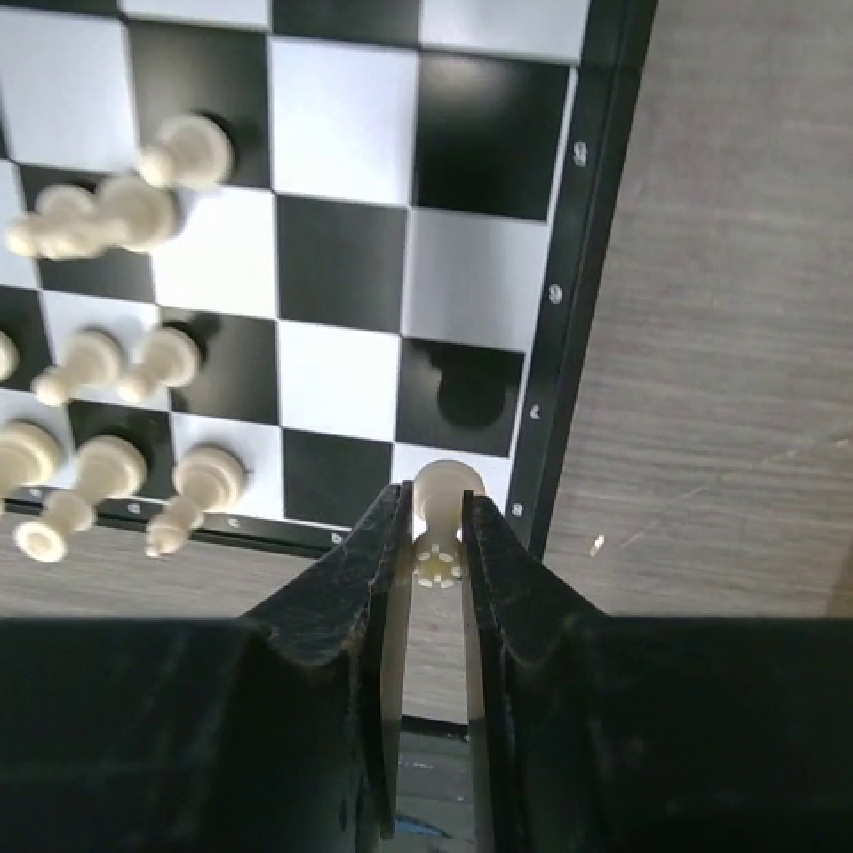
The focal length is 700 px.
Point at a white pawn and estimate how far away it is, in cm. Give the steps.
Position in the image: (112, 466)
Endpoints: (38, 559), (129, 443)
Size in the image = √((129 − 38)² + (559 − 443)²) = 147 px
Real size ≈ 3.9 cm
Depth = focal length × real size ÷ size in the image = 700 × 3.9 ÷ 147 = 18.6 cm
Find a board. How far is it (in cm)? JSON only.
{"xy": [381, 288], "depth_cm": 16.8}
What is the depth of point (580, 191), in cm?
15.2
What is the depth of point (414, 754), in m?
0.281
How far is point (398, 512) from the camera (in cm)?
12.9
